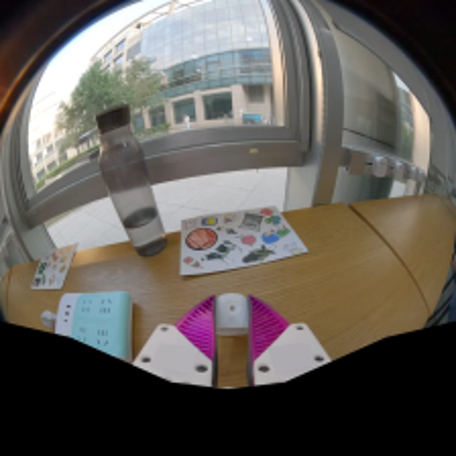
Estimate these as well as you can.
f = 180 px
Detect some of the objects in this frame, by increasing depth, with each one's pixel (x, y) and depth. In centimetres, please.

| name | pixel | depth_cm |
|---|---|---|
| light blue box | [100, 320] | 16.0 |
| clear water bottle | [123, 165] | 19.8 |
| sticker sheet | [263, 235] | 32.1 |

